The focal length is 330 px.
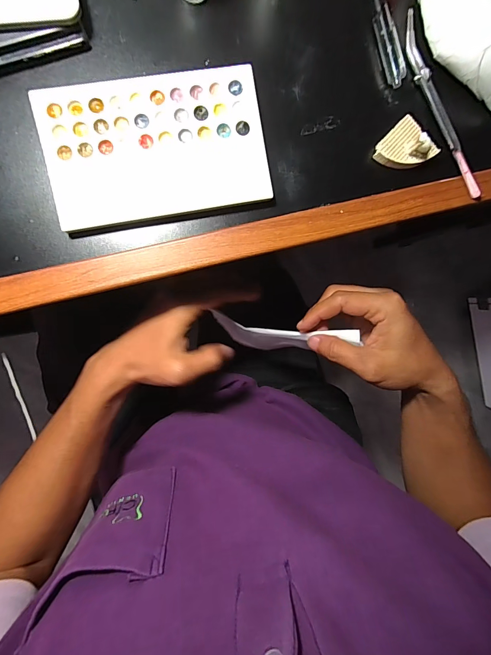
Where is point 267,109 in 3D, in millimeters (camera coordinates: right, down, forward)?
(17, -164, 246)

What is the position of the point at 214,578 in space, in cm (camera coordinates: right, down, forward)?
(-2.0, 15.8, 20.5)

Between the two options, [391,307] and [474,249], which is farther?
[474,249]

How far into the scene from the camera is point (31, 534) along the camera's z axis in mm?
296

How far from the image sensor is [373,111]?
25.6 cm

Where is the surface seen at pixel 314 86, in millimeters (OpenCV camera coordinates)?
(53, -184, 249)

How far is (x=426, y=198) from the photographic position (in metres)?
0.262

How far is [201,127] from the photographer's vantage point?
0.232 meters

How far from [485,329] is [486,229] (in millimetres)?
322

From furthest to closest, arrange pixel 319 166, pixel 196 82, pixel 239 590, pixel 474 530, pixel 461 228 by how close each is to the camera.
pixel 461 228, pixel 474 530, pixel 319 166, pixel 196 82, pixel 239 590

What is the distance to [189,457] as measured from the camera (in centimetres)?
32.7

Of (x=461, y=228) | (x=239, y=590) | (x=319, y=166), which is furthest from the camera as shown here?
(x=461, y=228)

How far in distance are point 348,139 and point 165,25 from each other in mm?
156

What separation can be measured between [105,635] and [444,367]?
309mm

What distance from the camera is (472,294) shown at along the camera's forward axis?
110.1cm

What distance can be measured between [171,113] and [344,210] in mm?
144

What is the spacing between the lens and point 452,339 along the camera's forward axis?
1.198 meters

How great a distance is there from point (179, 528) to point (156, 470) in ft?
0.259

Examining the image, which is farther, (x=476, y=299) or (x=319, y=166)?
(x=476, y=299)

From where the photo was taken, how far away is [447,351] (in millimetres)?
1220

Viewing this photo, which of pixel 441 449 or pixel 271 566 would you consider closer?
pixel 271 566

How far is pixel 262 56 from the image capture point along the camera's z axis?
0.243 meters

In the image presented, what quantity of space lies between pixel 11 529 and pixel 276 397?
301mm
